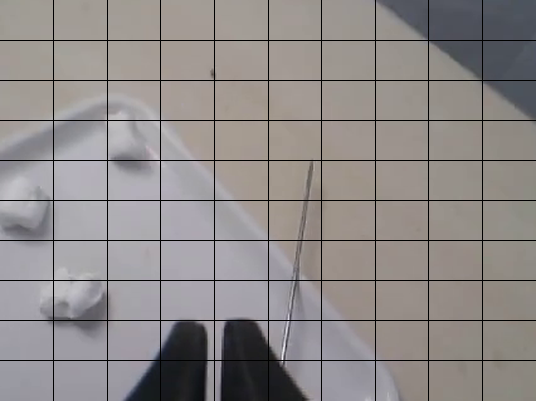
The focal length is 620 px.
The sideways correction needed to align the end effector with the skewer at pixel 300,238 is 54 millimetres to the right.
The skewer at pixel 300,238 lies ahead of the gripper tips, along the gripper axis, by 255 millimetres.
